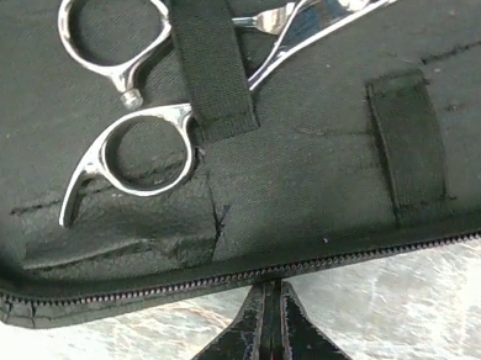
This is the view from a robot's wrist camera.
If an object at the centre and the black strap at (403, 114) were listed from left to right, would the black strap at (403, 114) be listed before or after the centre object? after
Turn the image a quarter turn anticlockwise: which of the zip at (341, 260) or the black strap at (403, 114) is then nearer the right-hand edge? the zip
